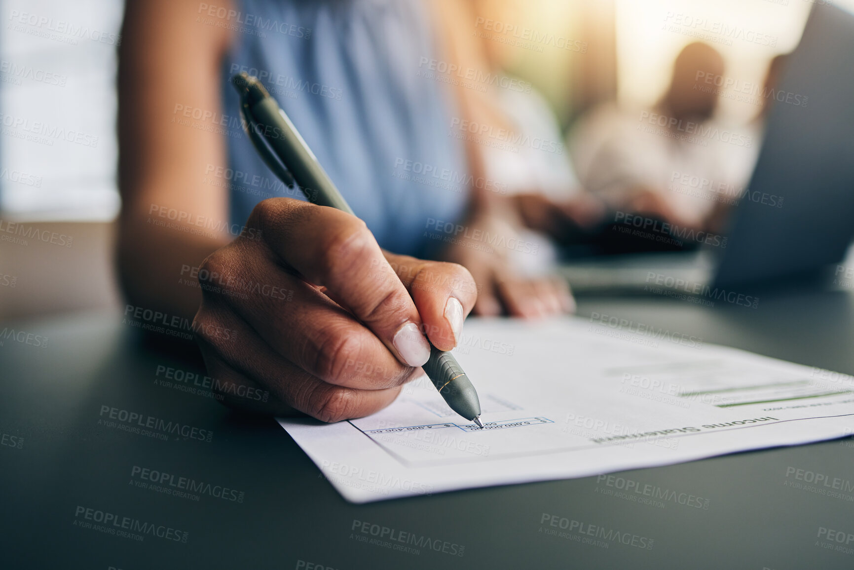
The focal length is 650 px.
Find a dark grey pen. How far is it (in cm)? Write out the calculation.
Location: (326, 193)
Endpoints: (237, 75), (482, 426)
Size in the image = sqrt((482 - 237)**2 + (426 - 75)**2) = 428 px
Actual size ~ 13.2 cm
Depth = focal length * actual size / size in the image = 650 * 13.2 / 428 = 20.0 cm
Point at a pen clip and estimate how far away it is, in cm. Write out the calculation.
Location: (265, 148)
Endpoints: (240, 104), (290, 187)
Size in the image = sqrt((290 - 240)**2 + (187 - 104)**2) = 97 px
Actual size ~ 3.2 cm
Depth = focal length * actual size / size in the image = 650 * 3.2 / 97 = 21.4 cm
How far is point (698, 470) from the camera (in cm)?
15.5
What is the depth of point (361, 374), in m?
0.171
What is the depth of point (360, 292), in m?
0.166
